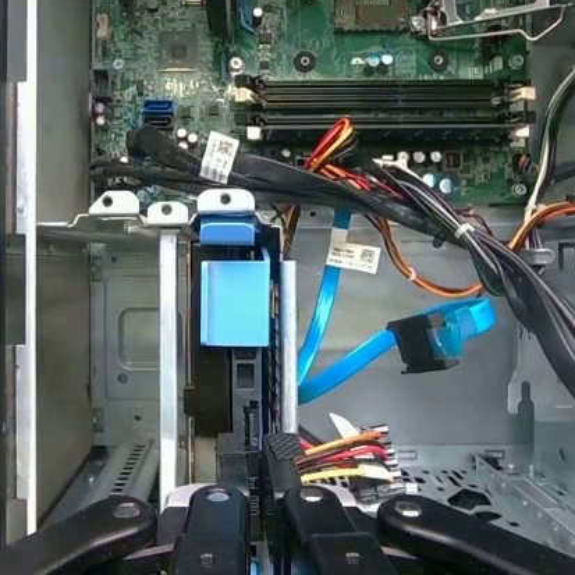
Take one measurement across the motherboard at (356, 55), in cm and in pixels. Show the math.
Physical size ~ 24.3 cm
Edge pixels: (93, 55), (525, 55)
Size in the image = 525 - 93 = 432 px
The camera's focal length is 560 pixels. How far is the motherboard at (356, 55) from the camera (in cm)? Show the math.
Distance = focal length * physical size / size in the image = 560 * 24.3 / 432 = 31.5 cm
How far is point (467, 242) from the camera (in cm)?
24.0
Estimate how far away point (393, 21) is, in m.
0.309
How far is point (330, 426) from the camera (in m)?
0.323
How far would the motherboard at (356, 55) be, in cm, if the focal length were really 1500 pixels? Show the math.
Distance = focal length * physical size / size in the image = 1500 * 24.3 / 432 = 84.4 cm
